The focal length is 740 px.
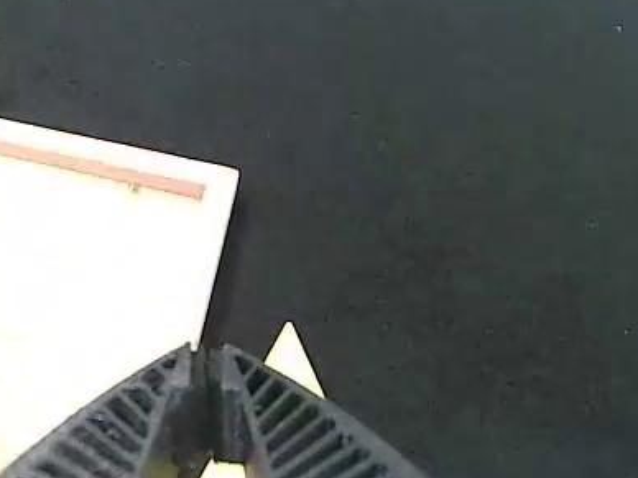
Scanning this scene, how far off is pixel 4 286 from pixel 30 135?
0.06 meters

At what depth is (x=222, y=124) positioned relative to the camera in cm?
26.5

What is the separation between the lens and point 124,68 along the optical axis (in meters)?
0.27

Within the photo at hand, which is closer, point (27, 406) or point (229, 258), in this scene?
point (27, 406)

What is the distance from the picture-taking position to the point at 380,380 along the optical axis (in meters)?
0.21

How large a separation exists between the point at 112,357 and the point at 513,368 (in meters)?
0.12

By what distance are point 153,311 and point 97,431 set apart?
11.3cm

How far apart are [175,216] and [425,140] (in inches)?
3.90

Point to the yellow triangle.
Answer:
[295,363]

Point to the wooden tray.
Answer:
[74, 151]

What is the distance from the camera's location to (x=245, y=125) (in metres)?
0.27

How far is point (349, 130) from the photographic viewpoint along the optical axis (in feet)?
0.90

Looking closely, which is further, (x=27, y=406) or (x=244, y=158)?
(x=244, y=158)

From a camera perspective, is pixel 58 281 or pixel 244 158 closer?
pixel 58 281

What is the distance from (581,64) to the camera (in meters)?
0.32

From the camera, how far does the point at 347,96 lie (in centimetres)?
28.5

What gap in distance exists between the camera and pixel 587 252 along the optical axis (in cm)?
25.7

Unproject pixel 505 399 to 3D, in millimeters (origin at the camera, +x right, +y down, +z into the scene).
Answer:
(53, 46, 218)

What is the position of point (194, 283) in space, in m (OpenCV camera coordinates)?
(-0.036, 0.013, 0.217)
